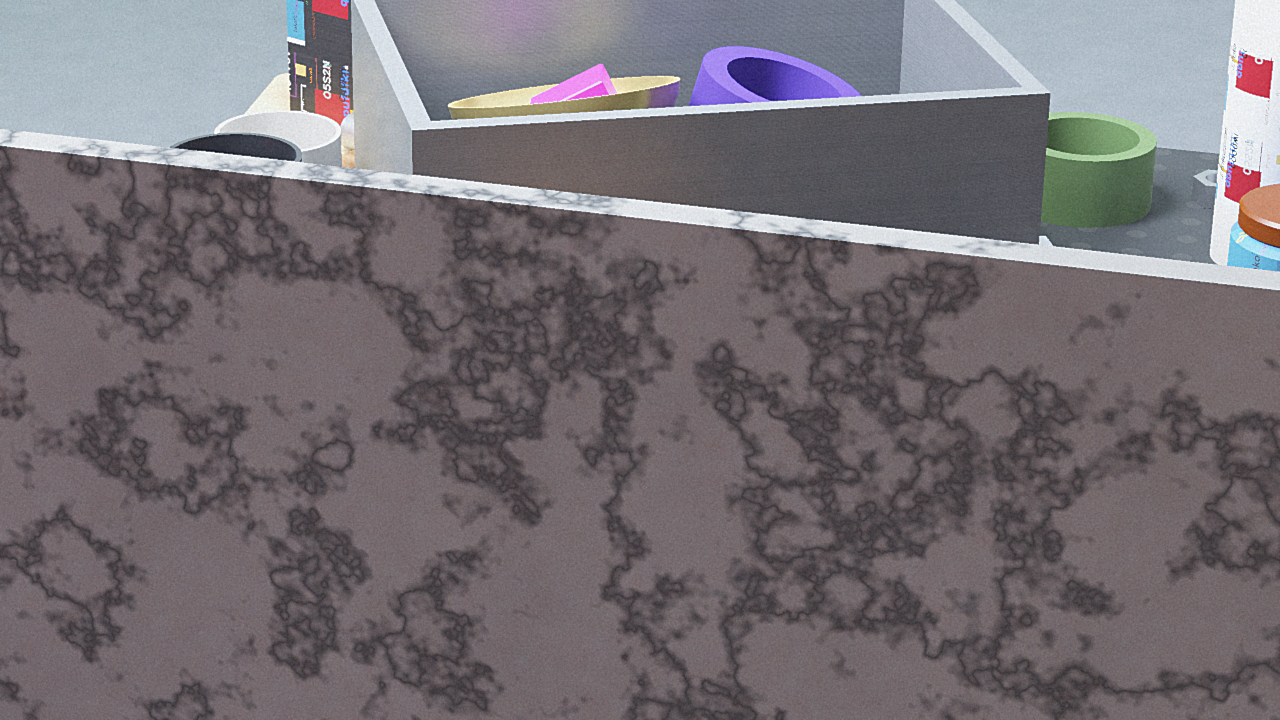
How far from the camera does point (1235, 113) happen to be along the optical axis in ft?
6.416

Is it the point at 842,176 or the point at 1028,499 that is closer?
the point at 1028,499

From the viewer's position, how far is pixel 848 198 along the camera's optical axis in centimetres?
178.8

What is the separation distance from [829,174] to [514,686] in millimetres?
492

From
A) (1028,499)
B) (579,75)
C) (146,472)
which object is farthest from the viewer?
(579,75)

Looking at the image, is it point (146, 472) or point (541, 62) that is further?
point (541, 62)

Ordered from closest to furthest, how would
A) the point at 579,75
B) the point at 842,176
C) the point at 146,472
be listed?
the point at 146,472 < the point at 842,176 < the point at 579,75

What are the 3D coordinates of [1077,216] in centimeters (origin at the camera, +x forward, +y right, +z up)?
(205.4, 29.6, 9.7)

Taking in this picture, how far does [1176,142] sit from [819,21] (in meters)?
2.348

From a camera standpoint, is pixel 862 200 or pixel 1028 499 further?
pixel 862 200

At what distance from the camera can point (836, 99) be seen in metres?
1.771

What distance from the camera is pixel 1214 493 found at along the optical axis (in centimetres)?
126.9

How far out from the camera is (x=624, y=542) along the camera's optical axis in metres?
1.351

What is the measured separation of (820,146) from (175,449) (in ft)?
1.709

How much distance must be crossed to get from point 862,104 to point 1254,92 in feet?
1.034

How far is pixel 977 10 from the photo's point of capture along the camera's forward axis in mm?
4809

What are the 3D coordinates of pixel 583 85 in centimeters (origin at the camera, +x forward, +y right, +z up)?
(187.5, -3.5, 17.0)

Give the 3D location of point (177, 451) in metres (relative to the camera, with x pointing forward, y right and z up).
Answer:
(1.393, -0.212, -0.042)

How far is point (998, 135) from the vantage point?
1.793 metres

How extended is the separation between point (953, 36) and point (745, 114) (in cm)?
22.5

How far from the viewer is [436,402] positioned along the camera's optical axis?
134.8 centimetres

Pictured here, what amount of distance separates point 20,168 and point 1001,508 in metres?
0.460

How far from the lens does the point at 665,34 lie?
1.987 metres
